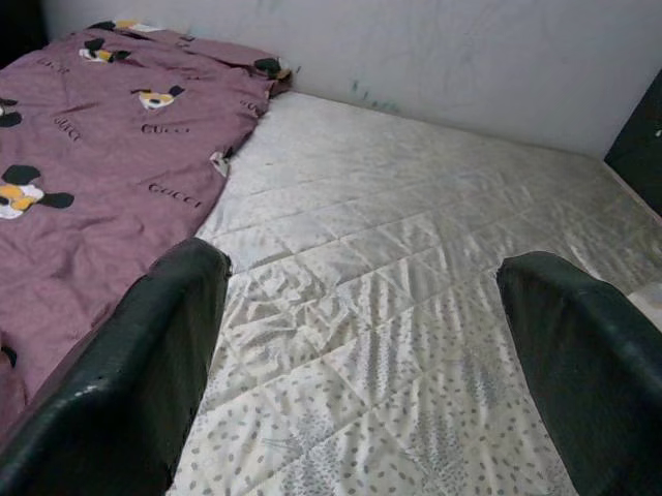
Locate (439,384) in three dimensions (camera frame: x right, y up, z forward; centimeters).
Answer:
(14.6, -18.8, 56.8)

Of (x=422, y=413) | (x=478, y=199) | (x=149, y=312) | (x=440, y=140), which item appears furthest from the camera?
(x=440, y=140)

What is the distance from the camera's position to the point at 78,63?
109.5 centimetres

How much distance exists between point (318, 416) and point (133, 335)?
1.573ft

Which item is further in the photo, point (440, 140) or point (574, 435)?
point (440, 140)

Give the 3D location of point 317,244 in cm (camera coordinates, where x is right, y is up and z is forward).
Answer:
(-2.3, 0.0, 75.7)

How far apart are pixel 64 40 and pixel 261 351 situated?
115.2 cm

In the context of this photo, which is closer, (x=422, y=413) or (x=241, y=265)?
(x=422, y=413)

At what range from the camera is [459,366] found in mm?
600

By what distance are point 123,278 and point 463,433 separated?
1.602 ft

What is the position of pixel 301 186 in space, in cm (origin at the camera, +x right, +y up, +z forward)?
(-6.1, 12.4, 90.0)

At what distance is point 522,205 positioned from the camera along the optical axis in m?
1.03

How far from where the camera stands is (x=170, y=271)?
0.08m

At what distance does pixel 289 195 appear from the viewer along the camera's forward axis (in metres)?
0.86

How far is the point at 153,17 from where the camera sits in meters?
1.27

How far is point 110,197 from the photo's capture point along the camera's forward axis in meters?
0.71

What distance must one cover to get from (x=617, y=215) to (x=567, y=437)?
1225 mm

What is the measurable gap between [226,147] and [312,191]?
0.22m

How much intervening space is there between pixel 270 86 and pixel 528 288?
1234mm

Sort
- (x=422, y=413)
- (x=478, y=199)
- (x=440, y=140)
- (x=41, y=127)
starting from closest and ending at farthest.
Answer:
(x=422, y=413) → (x=41, y=127) → (x=478, y=199) → (x=440, y=140)

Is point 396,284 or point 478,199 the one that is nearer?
point 396,284

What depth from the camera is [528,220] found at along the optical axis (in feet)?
3.20

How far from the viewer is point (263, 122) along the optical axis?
1118 millimetres
